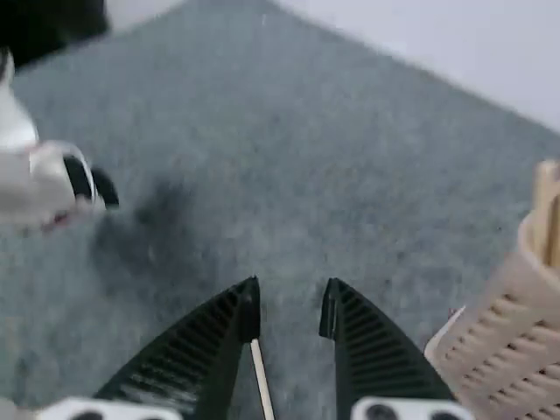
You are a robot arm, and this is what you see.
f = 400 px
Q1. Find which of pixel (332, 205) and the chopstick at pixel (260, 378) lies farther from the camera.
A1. pixel (332, 205)

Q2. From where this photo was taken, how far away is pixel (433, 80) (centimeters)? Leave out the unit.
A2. 47.9

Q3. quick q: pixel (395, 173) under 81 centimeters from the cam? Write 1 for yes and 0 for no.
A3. 1

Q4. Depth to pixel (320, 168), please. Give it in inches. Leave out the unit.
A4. 16.0

